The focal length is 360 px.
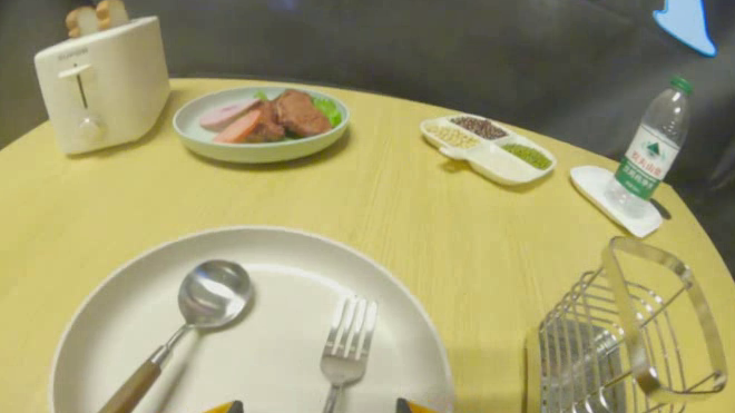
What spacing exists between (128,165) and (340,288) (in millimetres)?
310

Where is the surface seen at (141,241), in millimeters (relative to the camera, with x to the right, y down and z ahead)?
(-185, 26, 260)

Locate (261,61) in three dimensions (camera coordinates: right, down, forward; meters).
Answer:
(-0.206, -0.353, 0.682)

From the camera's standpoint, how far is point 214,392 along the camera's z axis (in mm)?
160

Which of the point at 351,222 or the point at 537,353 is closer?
the point at 537,353

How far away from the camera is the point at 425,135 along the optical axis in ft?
1.505

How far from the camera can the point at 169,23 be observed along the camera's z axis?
628mm

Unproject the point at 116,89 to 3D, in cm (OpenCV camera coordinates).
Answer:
(-27.7, -17.1, 32.8)

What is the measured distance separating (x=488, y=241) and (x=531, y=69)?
1.522ft

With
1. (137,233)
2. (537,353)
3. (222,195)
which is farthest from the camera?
(222,195)

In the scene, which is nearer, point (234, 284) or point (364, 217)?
point (234, 284)

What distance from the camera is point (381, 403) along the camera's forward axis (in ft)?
0.556

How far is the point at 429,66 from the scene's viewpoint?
63.1 centimetres

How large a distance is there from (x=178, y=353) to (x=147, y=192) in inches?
8.51

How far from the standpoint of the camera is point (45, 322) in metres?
0.173

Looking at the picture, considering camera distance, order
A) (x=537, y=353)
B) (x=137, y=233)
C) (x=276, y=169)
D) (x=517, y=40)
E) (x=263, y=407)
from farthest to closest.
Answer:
(x=517, y=40) → (x=276, y=169) → (x=137, y=233) → (x=537, y=353) → (x=263, y=407)

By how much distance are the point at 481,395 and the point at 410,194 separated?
23.0cm

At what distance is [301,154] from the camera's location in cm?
37.3

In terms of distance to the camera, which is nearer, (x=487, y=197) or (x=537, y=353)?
(x=537, y=353)

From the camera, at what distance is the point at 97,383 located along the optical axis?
13.6 cm

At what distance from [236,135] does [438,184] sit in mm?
221

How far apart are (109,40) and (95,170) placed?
0.181 meters

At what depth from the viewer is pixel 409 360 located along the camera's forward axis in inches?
7.45
